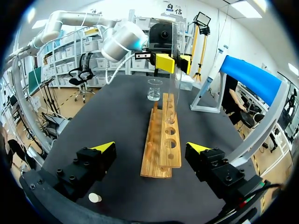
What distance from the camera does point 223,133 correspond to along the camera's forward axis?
0.297 m

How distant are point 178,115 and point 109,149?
0.321 m

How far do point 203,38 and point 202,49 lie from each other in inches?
11.83

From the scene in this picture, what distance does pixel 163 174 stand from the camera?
6.91 inches

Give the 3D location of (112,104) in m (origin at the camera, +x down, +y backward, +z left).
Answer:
(-0.019, -0.392, 0.164)

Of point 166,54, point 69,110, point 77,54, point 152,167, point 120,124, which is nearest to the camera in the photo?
point 166,54

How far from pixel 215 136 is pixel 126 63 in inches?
74.62

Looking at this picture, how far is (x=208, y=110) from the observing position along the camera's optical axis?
0.401 meters

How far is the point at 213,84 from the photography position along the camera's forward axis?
2275 millimetres

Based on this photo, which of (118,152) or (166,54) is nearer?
(166,54)

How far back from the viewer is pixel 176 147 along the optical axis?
158mm

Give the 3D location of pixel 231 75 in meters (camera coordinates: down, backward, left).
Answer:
(-0.102, -0.208, -0.241)

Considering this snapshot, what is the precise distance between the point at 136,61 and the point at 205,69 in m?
1.704

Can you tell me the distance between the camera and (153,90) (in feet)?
1.345

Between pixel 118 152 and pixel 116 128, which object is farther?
pixel 116 128

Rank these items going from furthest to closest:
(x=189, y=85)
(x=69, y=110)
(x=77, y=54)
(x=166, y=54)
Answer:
1. (x=77, y=54)
2. (x=69, y=110)
3. (x=189, y=85)
4. (x=166, y=54)

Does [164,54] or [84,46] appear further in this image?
[84,46]

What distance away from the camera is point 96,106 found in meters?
0.373

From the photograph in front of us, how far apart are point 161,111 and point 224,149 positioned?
0.882 ft

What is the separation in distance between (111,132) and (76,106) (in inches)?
72.33

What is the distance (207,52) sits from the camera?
1834 millimetres

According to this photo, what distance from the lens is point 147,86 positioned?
0.572m

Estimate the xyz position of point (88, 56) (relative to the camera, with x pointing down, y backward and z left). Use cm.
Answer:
(-101.6, -141.6, 121.4)
